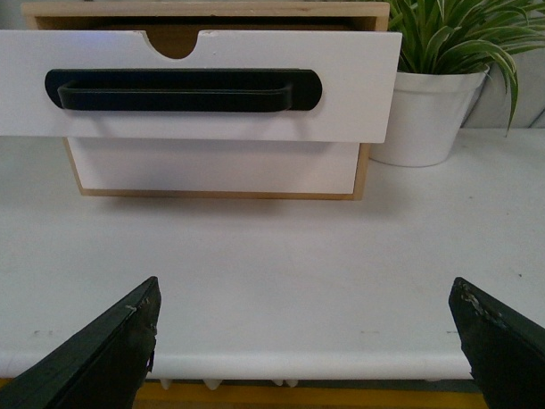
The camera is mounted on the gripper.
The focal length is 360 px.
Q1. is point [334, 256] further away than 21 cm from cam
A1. Yep.

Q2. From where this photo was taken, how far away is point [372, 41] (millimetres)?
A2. About 244 mm.

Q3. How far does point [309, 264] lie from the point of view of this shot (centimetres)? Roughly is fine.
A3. About 33 cm.

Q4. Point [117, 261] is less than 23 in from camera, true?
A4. Yep.

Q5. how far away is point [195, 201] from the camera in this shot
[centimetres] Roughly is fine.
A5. About 43 cm.

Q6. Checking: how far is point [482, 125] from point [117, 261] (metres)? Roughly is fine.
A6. About 0.66 m.

